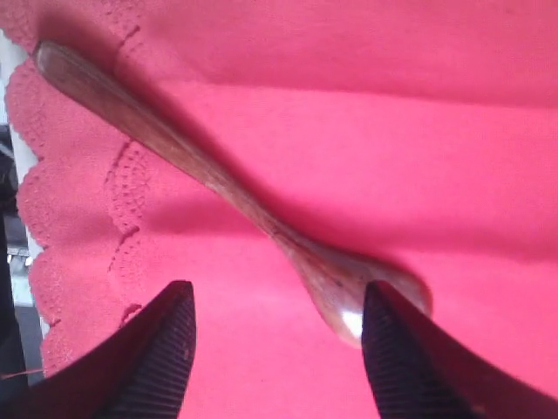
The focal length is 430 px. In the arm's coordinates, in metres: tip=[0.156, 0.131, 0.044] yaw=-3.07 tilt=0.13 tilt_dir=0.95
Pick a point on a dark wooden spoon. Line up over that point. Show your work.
Dark wooden spoon: pixel (219, 185)
Going straight down, the gripper lands at: (291, 222)
Error right in the image ≈ -0.027 m
Error up in the image ≈ 0.015 m
Image right, in the arm's axes = (cos(yaw), sin(yaw)) = (cos(-3.07), sin(-3.07)) = (-0.997, -0.072)
Image up, in the arm's axes = (-sin(yaw), cos(yaw)) = (0.072, -0.997)
Move = error right · image right + error up · image up = -0.027 · (-0.997, -0.072) + 0.015 · (0.072, -0.997) = (0.028, -0.013) m
Target = tip + move = (0.156, 0.131) + (0.028, -0.013) = (0.184, 0.118) m
Distance to move = √(0.028² + (-0.013)²) = 0.031 m
Lined up to begin with (within 0.02 m)? 0.031 ≥ 0.02, so no
